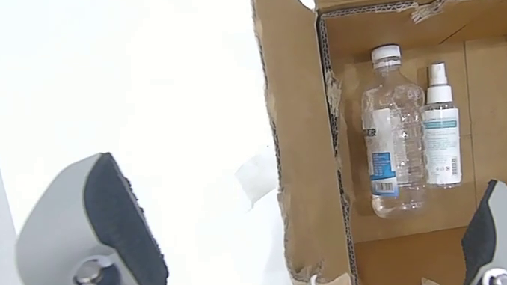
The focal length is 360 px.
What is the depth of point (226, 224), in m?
0.43
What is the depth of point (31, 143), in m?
0.42
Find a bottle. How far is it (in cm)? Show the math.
Location: (392, 104)
Opposite edges: (363, 131), (422, 130)
Size in pixels = sqrt((422 - 363)^2 + (131 - 130)^2) = 59 px
Physical size ≈ 6.4 cm
Depth = focal length * physical size / size in pixels = 360 * 6.4 / 59 = 39.1 cm
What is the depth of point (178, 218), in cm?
43.3
